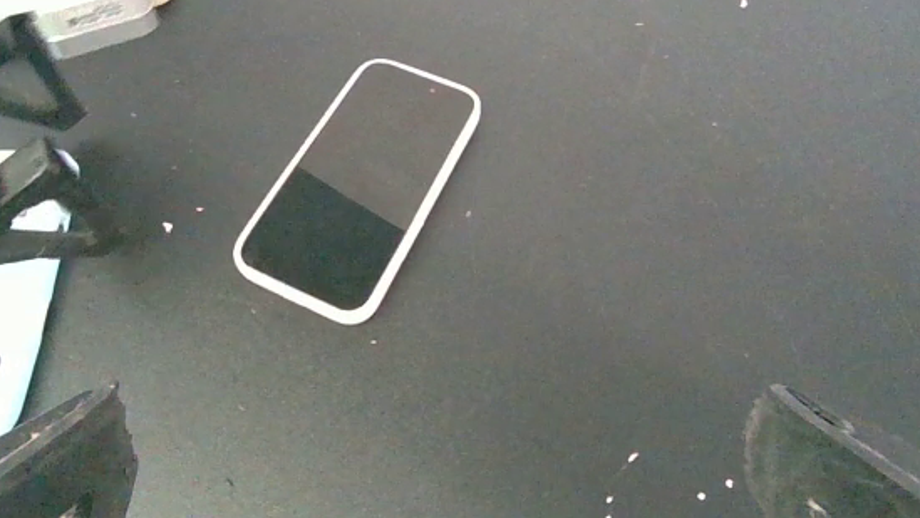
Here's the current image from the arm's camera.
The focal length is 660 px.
**For lining up with the phone seen at <329, 238>, which lateral direction is correct for the gripper? Return JSON.**
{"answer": "left"}

**Is it more than 20 in in a straight line from the gripper's fingertips to the cream-rimmed rounded rectangle seen at <347, 317>? Return JSON.**
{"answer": false}

**in the picture, is the cream-rimmed rounded rectangle seen at <347, 317> down or up relative to the phone seen at <329, 238>? Return JSON.**
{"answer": "down"}

